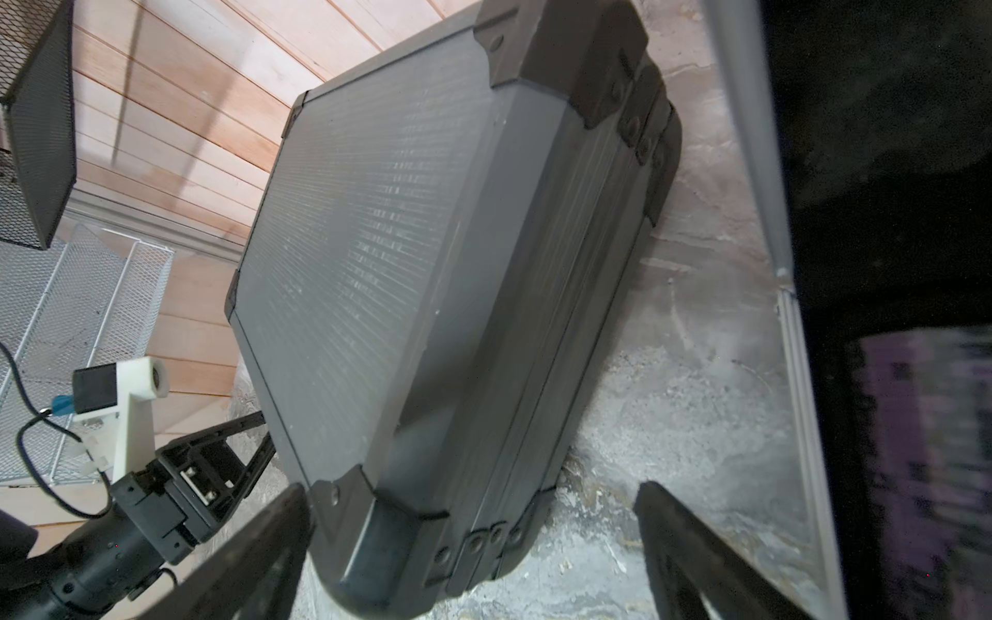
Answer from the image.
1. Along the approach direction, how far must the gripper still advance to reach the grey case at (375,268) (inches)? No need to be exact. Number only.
3
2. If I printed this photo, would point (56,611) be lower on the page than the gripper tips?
yes
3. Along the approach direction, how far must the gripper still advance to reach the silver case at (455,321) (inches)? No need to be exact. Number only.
1
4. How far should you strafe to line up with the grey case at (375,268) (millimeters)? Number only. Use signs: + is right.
-41
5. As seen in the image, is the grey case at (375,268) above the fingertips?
yes
